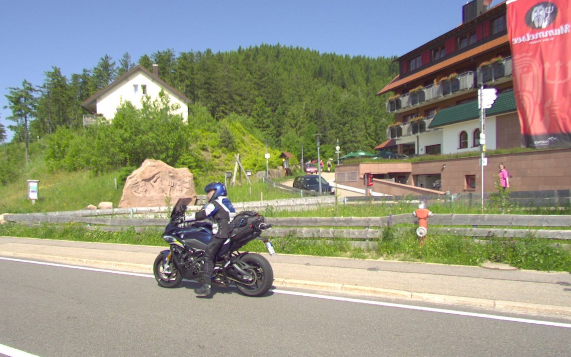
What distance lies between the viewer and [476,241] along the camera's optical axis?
770cm

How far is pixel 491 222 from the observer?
7.88 m

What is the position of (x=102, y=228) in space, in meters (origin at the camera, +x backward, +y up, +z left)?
(-11.75, -1.51, 5.70)

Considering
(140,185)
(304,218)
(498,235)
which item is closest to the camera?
(498,235)

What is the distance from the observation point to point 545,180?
20.2m

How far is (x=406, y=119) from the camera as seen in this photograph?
46715 mm

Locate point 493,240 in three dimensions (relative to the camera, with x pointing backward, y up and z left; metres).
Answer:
(-7.65, -1.13, -3.83)

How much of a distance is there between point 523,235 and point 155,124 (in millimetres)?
21387

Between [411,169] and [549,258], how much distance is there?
23277mm

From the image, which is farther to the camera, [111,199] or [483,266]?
[111,199]

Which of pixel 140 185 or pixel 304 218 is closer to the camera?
pixel 304 218

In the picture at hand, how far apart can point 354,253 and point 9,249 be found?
32.0 ft

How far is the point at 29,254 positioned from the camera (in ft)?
32.1

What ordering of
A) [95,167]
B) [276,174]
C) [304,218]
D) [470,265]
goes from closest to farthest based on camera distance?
[470,265] → [304,218] → [95,167] → [276,174]

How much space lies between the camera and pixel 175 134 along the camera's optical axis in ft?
82.9

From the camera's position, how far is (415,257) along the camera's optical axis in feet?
25.5

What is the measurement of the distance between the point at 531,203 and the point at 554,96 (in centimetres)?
273

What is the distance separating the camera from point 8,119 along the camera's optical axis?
72838 millimetres

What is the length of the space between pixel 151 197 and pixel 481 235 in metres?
14.4

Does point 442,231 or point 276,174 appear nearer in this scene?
point 442,231

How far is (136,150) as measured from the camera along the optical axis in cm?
2530

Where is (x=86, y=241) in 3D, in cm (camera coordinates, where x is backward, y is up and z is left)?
(-1152, -186, 610)

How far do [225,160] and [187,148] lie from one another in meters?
6.23
